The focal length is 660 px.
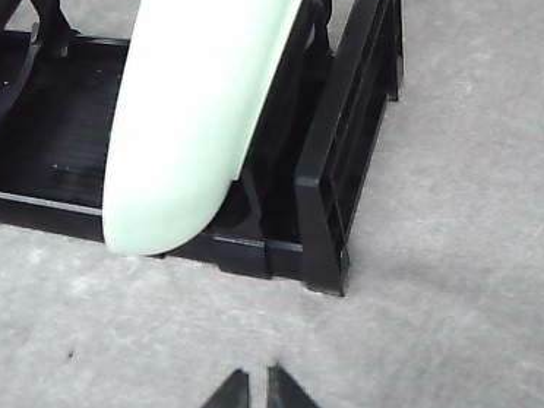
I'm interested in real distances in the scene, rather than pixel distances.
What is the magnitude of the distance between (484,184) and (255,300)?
11.0 centimetres

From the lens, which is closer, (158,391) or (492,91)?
(158,391)

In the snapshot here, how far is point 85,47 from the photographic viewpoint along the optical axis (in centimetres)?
35.9

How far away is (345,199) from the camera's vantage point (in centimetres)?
26.8

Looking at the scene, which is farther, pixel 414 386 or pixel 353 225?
pixel 353 225

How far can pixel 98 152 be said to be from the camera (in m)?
0.331

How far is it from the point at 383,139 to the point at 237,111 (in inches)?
5.83

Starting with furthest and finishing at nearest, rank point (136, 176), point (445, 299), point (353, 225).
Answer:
point (353, 225) → point (445, 299) → point (136, 176)

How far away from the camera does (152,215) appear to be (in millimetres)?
188

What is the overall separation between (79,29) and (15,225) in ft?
0.445

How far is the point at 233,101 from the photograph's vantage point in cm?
16.9

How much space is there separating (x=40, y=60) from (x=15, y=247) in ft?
0.333

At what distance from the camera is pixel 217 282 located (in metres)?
0.283

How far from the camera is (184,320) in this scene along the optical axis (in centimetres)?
27.5

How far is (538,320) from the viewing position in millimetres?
248

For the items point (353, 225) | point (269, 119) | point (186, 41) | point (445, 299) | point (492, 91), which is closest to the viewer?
point (186, 41)

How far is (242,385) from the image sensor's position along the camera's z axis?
117mm

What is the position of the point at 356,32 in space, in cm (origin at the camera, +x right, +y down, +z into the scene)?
(3.0, -6.1, 24.2)

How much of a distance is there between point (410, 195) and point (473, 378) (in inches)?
3.30

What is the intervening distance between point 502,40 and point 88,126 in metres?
0.210

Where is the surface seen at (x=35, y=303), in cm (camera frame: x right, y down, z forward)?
(-10.6, 4.5, 29.4)

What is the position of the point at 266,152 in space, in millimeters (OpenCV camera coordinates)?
(-2, -18, 228)

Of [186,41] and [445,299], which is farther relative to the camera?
[445,299]
